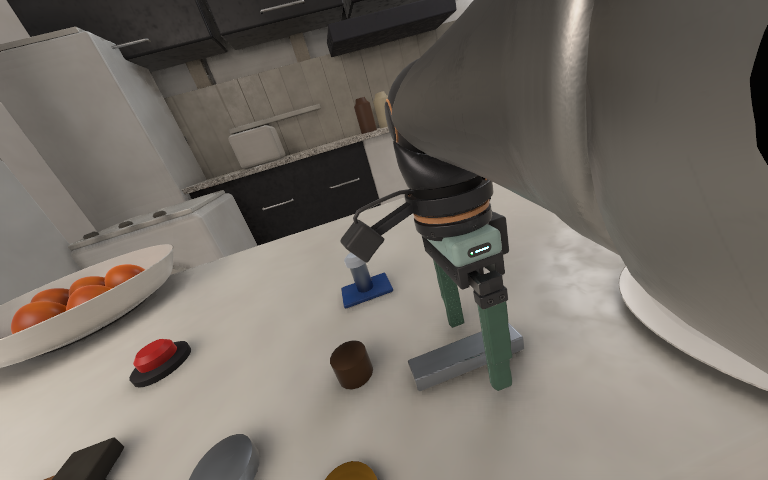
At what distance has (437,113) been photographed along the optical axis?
0.09 meters

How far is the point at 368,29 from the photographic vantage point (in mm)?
2067

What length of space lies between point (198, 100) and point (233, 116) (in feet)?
0.91

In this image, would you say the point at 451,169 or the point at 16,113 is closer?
the point at 451,169

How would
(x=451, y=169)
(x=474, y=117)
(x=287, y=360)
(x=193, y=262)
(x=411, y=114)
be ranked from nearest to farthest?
1. (x=474, y=117)
2. (x=411, y=114)
3. (x=451, y=169)
4. (x=287, y=360)
5. (x=193, y=262)

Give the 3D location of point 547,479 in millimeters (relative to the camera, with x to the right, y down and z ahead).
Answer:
(114, 168, 194)

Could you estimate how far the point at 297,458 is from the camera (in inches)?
9.96

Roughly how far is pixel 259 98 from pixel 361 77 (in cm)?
91.9

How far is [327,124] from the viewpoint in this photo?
2598 mm

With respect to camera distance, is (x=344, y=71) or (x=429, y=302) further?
(x=344, y=71)

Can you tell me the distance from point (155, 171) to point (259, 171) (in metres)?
0.67

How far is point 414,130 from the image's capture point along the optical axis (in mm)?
136

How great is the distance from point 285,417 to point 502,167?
1.110 ft

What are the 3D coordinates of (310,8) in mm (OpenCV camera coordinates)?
(-534, -1680, 2015)

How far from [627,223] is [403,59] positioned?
119.11 inches

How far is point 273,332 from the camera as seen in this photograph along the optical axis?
439 millimetres

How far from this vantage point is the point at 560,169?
35 mm

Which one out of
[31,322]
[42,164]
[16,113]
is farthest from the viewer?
[42,164]

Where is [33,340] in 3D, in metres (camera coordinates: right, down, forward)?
(-0.638, 0.183, 0.505)

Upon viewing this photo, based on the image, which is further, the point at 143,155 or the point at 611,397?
the point at 143,155

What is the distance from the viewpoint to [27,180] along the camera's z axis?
2337 millimetres

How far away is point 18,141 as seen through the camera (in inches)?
88.20

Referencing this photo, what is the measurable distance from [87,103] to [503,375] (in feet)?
8.71
